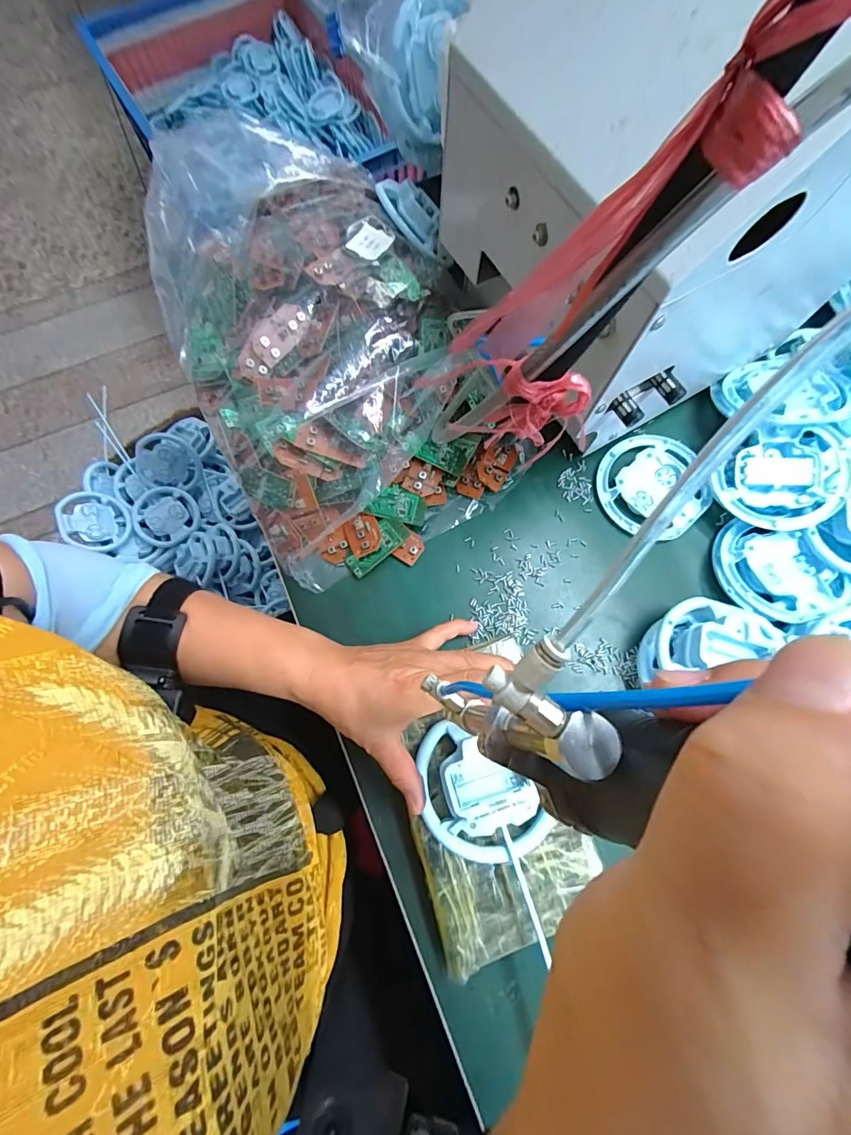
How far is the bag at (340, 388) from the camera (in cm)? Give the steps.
Endpoints: (215, 112), (429, 540)
True span ≈ 43.5 cm
Span in pixels = √((429 - 215)² + (540 - 112)²) = 479 px
Focal length ≈ 440 px
Depth = focal length · true span / span in pixels = 440 · 43.5 / 479 = 40.0 cm
